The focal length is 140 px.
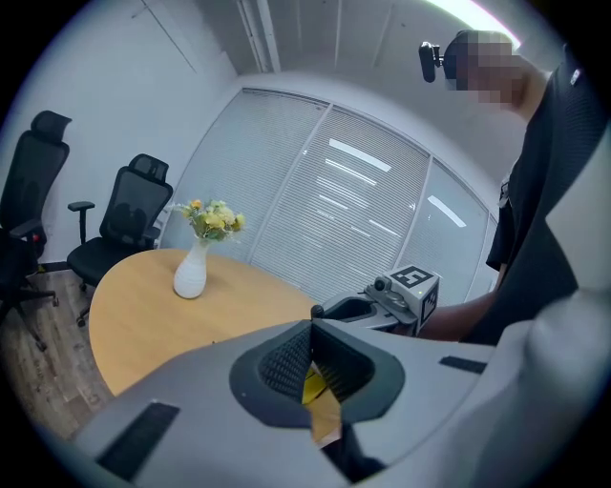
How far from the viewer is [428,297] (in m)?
0.163

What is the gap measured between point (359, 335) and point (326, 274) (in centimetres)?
103.9

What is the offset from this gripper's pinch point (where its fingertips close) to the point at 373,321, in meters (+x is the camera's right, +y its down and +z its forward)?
(0.078, 0.044, 0.053)

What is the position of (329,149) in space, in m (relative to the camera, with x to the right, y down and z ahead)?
(0.193, -0.818, 1.070)

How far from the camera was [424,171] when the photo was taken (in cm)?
104.4

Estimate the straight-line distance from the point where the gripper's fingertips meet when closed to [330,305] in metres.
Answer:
0.108

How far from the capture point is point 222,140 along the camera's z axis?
1094 mm

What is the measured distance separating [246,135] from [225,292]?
53.43 inches

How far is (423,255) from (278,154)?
1.522 metres

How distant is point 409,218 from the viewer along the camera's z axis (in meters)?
1.062

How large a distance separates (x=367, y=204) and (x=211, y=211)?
1055mm

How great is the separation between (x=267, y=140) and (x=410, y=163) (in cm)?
131.5

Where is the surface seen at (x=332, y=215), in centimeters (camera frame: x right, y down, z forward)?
(19.9, -23.3, 108.5)

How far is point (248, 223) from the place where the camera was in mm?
1105

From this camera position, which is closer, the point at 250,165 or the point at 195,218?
the point at 195,218

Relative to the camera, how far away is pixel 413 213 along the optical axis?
1059 millimetres

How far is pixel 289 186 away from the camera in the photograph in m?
1.089

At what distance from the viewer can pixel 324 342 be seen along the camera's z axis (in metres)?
0.087

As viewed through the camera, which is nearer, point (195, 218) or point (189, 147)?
point (195, 218)

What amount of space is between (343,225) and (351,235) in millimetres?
105

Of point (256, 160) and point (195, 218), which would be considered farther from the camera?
point (256, 160)

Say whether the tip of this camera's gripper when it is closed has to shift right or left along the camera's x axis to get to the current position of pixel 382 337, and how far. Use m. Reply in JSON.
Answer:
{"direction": "right", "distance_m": 0.037}

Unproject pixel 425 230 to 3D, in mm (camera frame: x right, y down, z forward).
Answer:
(1038, -140, 1052)

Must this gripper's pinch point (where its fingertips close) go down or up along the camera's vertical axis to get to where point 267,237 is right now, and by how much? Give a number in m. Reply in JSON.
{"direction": "up", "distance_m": 0.118}

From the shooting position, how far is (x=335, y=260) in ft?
3.584
